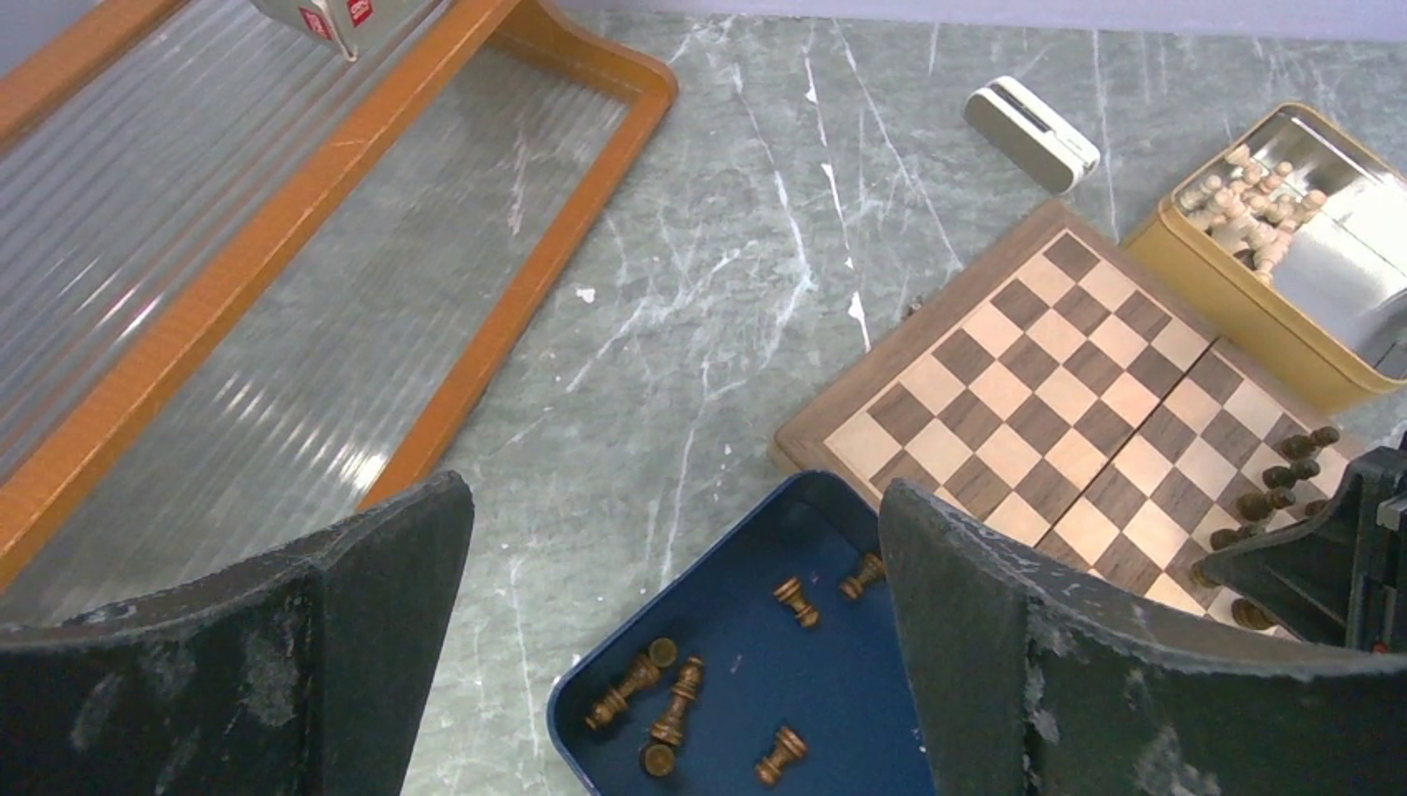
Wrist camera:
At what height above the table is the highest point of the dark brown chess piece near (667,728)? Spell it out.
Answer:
Two centimetres.
